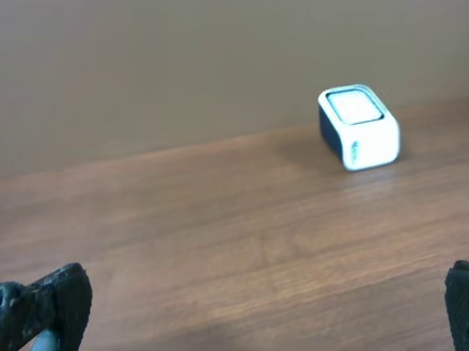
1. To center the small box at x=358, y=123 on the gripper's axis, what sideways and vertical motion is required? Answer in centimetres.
right 12.4 cm; down 9.8 cm
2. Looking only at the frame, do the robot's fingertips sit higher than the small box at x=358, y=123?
no
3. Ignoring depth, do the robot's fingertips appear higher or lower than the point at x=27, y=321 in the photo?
higher
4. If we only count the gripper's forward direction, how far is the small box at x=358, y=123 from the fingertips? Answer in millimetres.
394 mm
